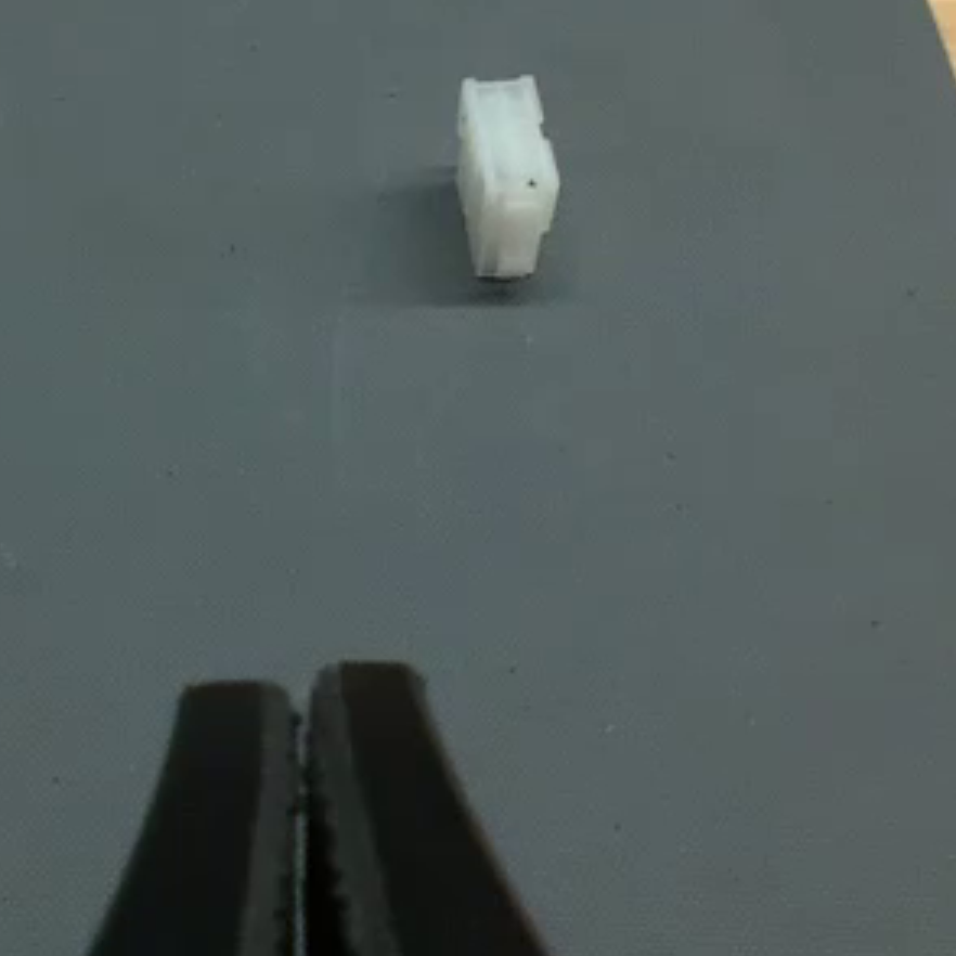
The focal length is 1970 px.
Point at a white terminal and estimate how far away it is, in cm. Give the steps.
Pixel: (508, 183)
Endpoints: (507, 82), (507, 278)
Size in the image = 278 − 82 = 196 px
True size ≈ 3.2 cm
Distance from the camera = focal length × true size / size in the image = 1970 × 3.2 / 196 = 32.2 cm
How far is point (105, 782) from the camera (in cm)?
27.6
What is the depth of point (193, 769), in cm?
14.8
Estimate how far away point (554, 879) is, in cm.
26.7
